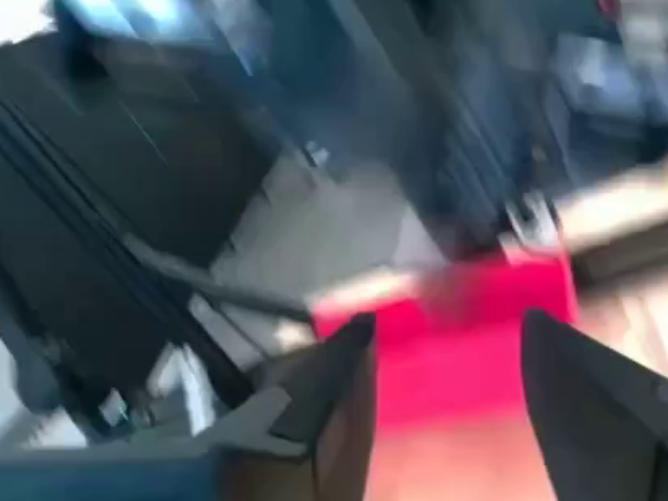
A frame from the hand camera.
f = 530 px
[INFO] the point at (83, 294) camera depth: 0.84 meters
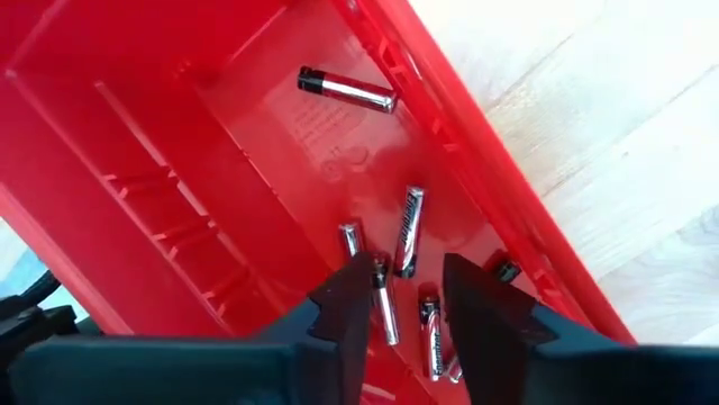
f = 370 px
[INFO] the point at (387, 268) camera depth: 0.18 meters
